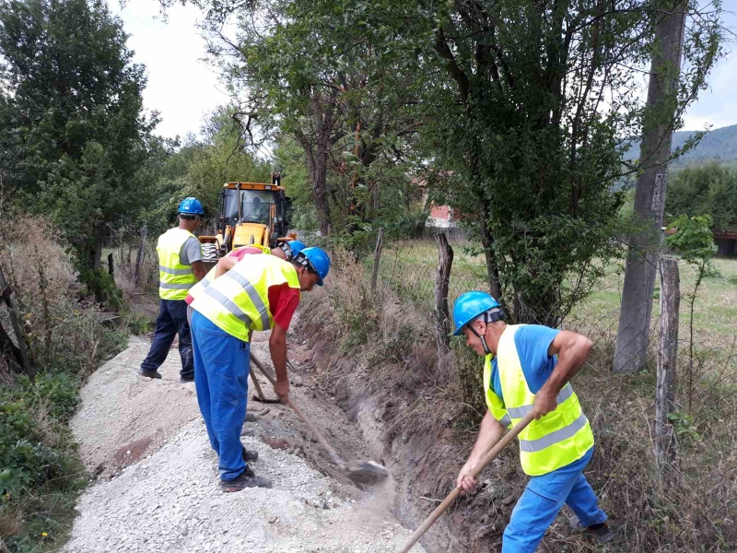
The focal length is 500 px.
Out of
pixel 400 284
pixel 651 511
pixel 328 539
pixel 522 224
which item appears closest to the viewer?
pixel 651 511

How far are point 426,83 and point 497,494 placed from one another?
3.48 metres

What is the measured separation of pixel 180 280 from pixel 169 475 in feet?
7.23

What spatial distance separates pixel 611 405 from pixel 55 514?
13.0 feet

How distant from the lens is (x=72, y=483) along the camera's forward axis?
157 inches

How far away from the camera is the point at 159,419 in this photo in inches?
192

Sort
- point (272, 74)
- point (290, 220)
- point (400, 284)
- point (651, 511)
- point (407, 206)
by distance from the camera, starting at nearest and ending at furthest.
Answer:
point (651, 511), point (272, 74), point (400, 284), point (407, 206), point (290, 220)

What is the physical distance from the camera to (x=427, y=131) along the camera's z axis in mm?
4801

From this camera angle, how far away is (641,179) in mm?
4547

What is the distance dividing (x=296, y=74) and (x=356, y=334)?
3.47 meters

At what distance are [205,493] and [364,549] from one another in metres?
1.19

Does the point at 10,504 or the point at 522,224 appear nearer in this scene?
the point at 10,504

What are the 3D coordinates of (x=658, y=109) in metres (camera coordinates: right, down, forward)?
(2.36, -1.36, 4.10)

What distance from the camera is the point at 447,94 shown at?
4457 millimetres

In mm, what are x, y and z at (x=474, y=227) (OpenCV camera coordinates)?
(1012, -469, 4793)

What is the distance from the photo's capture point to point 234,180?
821 inches

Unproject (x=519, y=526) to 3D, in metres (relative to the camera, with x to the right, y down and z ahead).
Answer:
(0.75, 1.25, 2.51)

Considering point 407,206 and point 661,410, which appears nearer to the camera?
point 661,410

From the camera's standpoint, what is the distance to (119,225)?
11.8m

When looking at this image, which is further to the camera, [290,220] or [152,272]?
[290,220]

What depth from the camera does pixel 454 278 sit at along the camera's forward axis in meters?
5.89

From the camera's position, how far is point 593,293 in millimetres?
4359

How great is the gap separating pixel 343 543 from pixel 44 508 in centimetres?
215
